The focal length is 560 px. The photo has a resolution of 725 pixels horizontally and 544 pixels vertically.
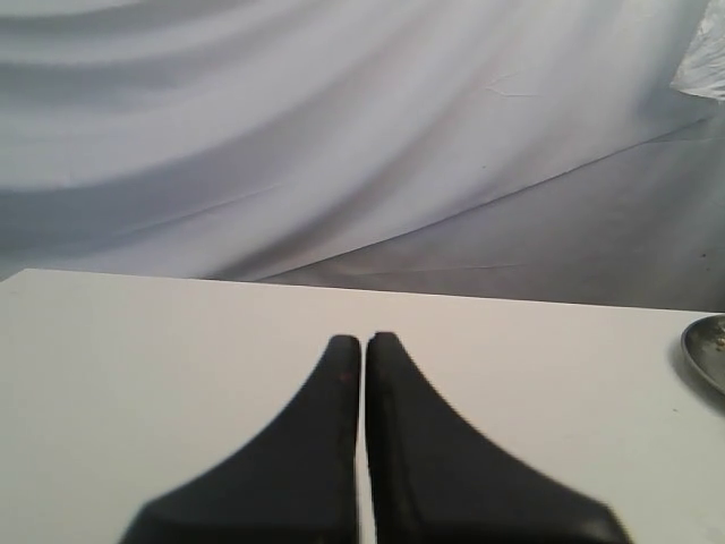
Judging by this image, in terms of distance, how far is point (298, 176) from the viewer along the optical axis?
3.769ft

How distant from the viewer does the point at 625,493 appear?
406mm

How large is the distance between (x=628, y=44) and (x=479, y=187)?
0.397m

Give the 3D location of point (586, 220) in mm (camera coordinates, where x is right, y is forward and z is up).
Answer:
(502, 1247, 59)

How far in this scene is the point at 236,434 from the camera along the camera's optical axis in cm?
45.4

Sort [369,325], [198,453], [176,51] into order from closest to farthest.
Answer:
[198,453] < [369,325] < [176,51]

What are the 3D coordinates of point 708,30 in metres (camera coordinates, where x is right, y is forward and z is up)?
(0.687, 1.110, 0.428)

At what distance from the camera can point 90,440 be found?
0.447 metres

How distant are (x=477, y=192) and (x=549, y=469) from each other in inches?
32.82

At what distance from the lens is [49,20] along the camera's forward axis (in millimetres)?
1022

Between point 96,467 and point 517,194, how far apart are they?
99.6 centimetres

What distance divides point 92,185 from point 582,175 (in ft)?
3.339

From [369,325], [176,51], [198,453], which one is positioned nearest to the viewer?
[198,453]

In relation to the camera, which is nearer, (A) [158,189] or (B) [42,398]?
(B) [42,398]

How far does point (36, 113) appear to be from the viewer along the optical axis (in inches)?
42.33

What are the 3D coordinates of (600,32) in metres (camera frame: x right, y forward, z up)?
(0.474, 1.110, 0.423)

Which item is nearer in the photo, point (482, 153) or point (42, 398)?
point (42, 398)

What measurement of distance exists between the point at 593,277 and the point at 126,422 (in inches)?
43.70

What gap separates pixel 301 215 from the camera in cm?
118.0

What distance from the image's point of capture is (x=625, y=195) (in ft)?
4.045

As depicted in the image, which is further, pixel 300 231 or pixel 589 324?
pixel 300 231

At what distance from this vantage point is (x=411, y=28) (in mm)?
1075

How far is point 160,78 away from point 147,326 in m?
0.623
